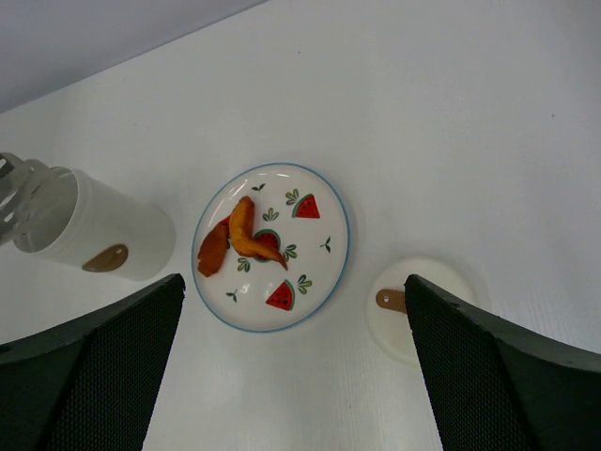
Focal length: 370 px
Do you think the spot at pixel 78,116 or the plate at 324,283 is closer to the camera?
The plate at 324,283
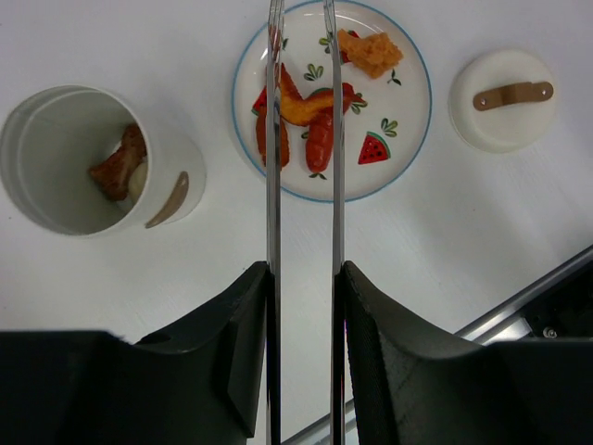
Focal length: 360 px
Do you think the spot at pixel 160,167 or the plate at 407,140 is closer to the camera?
The spot at pixel 160,167
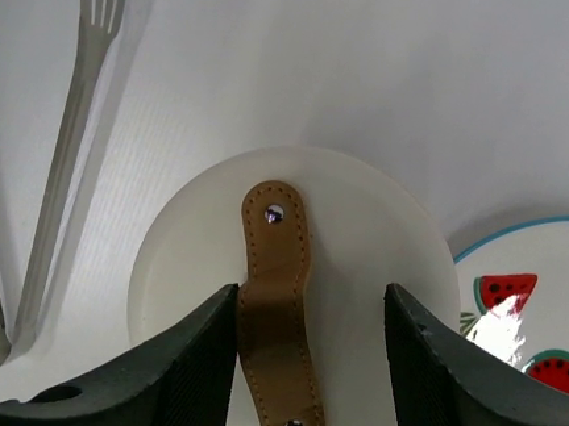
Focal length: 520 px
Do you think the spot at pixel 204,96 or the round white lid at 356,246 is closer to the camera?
The round white lid at 356,246
